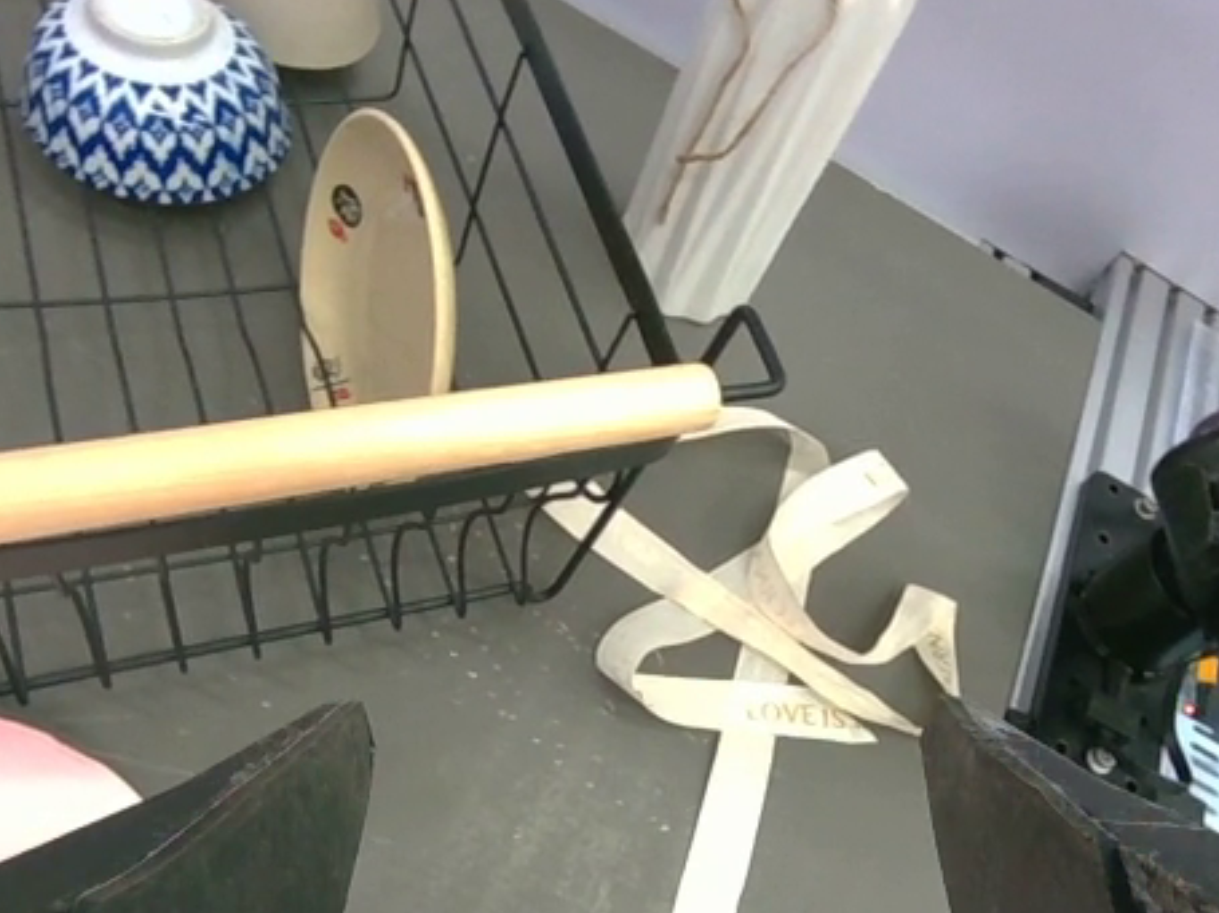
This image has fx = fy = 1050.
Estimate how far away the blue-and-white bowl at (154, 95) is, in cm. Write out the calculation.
True span ≈ 10.7 cm
Edge pixels: (25, 87), (279, 87)
Span in pixels = 279 − 25 = 254 px
Distance from the camera = focal length × true span / span in pixels = 1050 × 10.7 / 254 = 44.2 cm
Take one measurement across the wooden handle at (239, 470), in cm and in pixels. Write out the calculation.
True span ≈ 1.8 cm
Edge pixels: (233, 421), (244, 501)
Span in pixels = √((244 − 233)² + (501 − 421)²) = 81 px
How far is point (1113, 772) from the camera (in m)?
0.505
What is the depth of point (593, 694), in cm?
45.1
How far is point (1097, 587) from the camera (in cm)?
52.8
